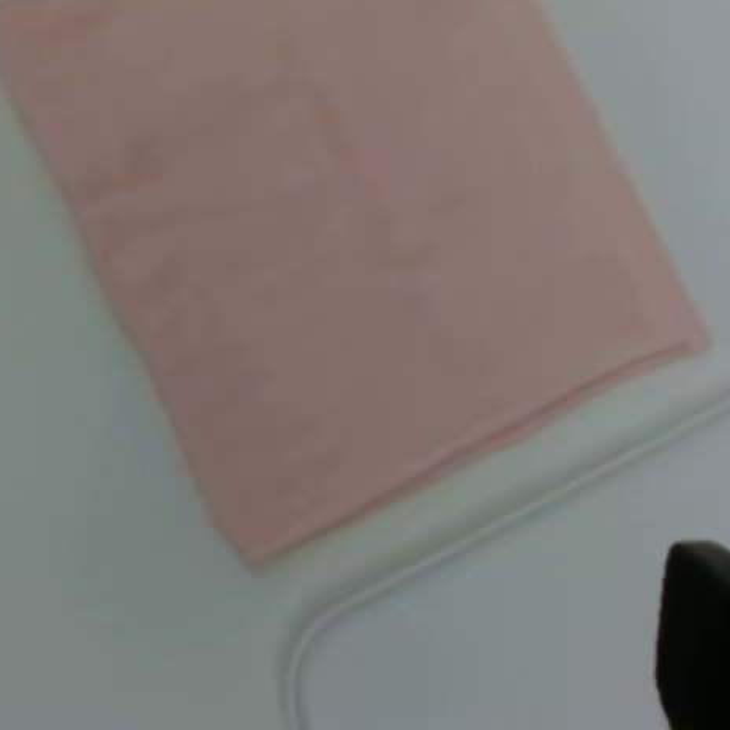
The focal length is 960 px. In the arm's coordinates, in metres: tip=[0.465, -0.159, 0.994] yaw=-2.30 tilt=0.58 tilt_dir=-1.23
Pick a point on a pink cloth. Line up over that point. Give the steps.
Pink cloth: at (375, 244)
Going straight down, the gripper lands at: (49, 501)
Offset right in the picture ≈ 0.130 m
Offset up in the picture ≈ 0.105 m
Picture right, in the arm's axes = (cos(yaw), sin(yaw)) = (cos(-2.30), sin(-2.30)) = (-0.666, -0.746)
Picture up, in the arm's axes = (-sin(yaw), cos(yaw)) = (0.746, -0.666)
Move = offset right × picture right + offset up × picture up = 0.130 × (-0.666, -0.746) + 0.105 × (0.746, -0.666) = (-0.008, -0.167) m
New position = tip + move = (0.465, -0.159) + (-0.008, -0.167) = (0.457, -0.326) m
Distance to move = √((-0.008)² + (-0.167)²) = 0.167 m
Lined up before moving (within 0.02 m)? 0.167 ≥ 0.02, so no
